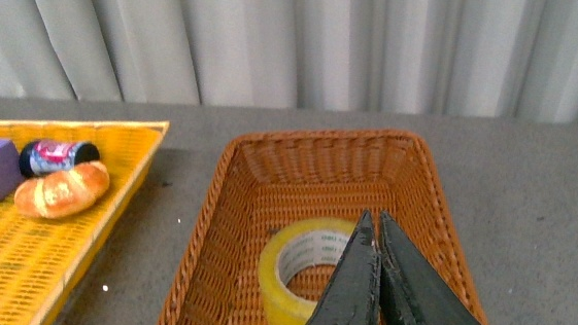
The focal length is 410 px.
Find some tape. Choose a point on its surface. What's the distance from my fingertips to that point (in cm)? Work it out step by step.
Where the fingertips would meet: at (362, 220), depth ≈ 10.0 cm
Tape: at (310, 242), depth ≈ 38.7 cm
Forward = object depth - fingertip depth = 38.7 - 10.0 = 28.7 cm
Right of the fingertips ≈ -2.7 cm
Down from the fingertips ≈ 8.5 cm
Straight-line distance = √(forward² + right² + down²) = √(28.7² + (-2.7)² + 8.5²) = 30.1 cm
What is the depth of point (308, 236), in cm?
38.3
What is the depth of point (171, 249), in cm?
44.3
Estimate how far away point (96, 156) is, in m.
0.54
